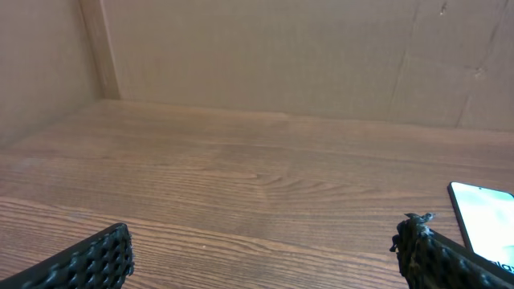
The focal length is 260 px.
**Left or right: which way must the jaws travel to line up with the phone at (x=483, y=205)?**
right

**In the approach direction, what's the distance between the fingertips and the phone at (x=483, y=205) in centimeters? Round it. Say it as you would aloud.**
twenty centimetres

